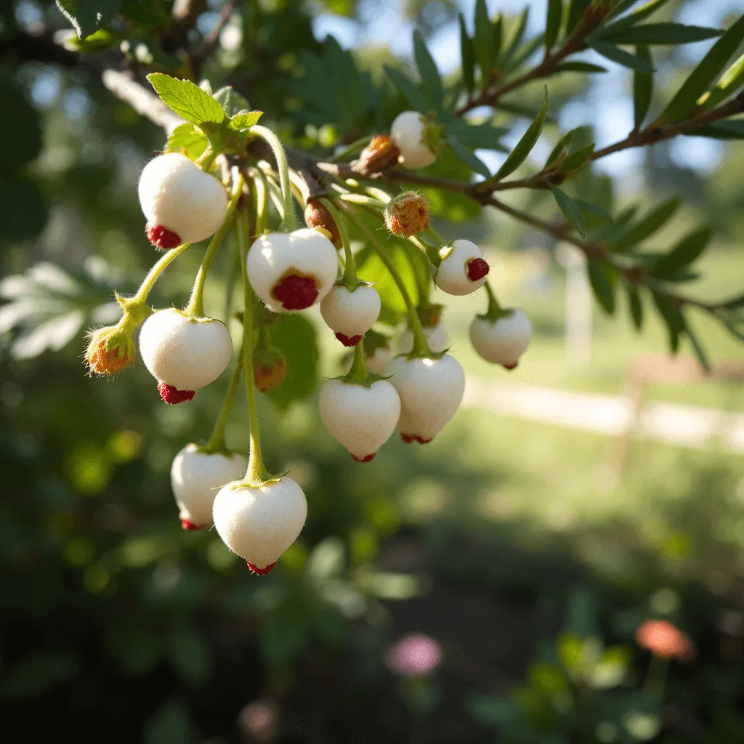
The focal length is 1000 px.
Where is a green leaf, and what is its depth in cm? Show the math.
Position in the image: (660, 33)
Edge pixels: (602, 36), (721, 32)
Size in the image = √((721 − 602)² + (36 − 32)²) = 119 px
Real size ≈ 2.3 cm
Distance from the camera = focal length × real size ÷ size in the image = 1000 × 2.3 ÷ 119 = 19.3 cm
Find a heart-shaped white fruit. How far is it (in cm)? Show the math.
Position in the image: (259, 519)
Edge pixels: (218, 532), (306, 504)
Size in the image = √((306 − 218)² + (532 − 504)²) = 92 px
Real size ≈ 1.5 cm
Distance from the camera = focal length × real size ÷ size in the image = 1000 × 1.5 ÷ 92 = 16.3 cm
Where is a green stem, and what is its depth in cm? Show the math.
Position in the image: (255, 450)
Edge pixels: (242, 211), (257, 486)
Size in the image = √((257 − 242)² + (486 − 211)²) = 275 px
Real size ≈ 4.6 cm
Distance from the camera = focal length × real size ÷ size in the image = 1000 × 4.6 ÷ 275 = 16.7 cm
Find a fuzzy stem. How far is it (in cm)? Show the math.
Position in the image: (402, 287)
Edge pixels: (342, 204), (430, 355)
Size in the image = √((430 − 342)² + (355 − 204)²) = 175 px
Real size ≈ 3.2 cm
Distance from the camera = focal length × real size ÷ size in the image = 1000 × 3.2 ÷ 175 = 18.3 cm
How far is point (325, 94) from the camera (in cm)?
24.0
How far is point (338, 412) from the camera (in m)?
0.173
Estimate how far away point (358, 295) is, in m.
0.163
